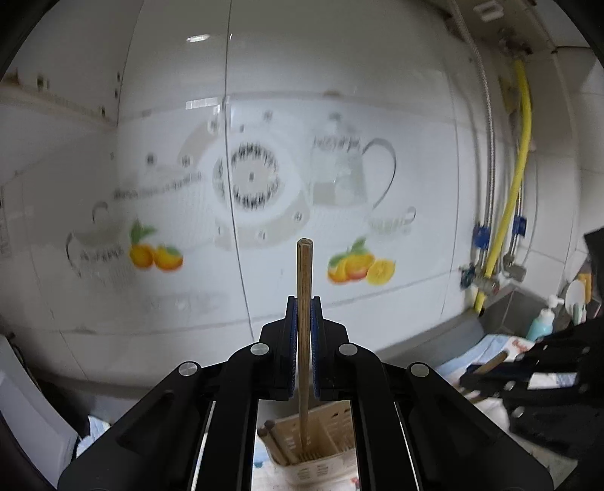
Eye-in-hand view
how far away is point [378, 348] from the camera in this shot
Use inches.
About 13.4 inches.
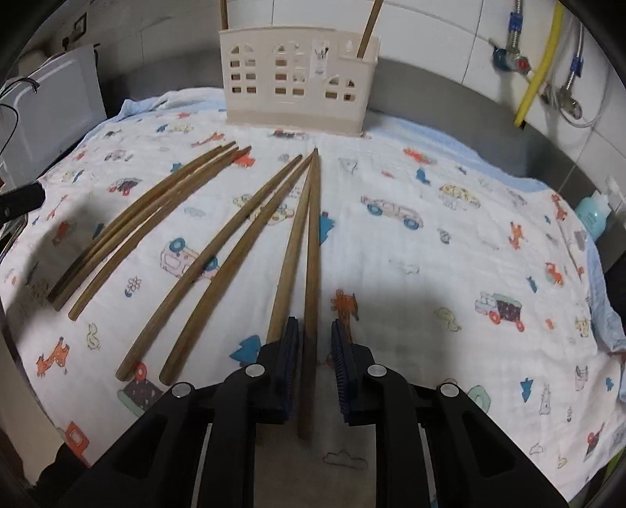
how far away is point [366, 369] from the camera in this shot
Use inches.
About 3.2 inches.
